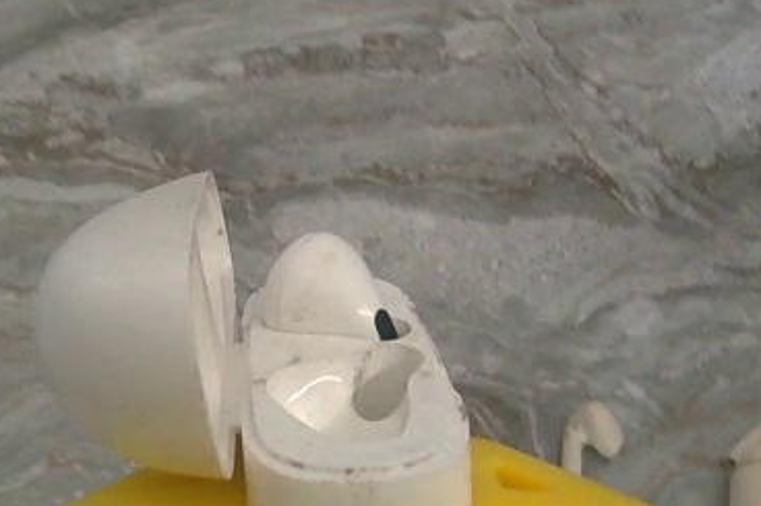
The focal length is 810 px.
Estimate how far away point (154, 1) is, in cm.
45.0
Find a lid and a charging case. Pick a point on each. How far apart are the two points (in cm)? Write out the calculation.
Lid: at (137, 290), depth ≈ 6.8 cm
Charging case: at (336, 397), depth ≈ 7.7 cm
Offset in the image plane ≈ 2.0 cm
Depth offset = 7.7 - 6.8 = 0.9 cm
Total distance = sqrt(offset in the image plane^2 + depth offset^2) = sqrt(2.0^2 + 0.9^2) = 2.2 cm
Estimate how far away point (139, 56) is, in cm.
40.7
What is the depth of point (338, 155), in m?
0.368
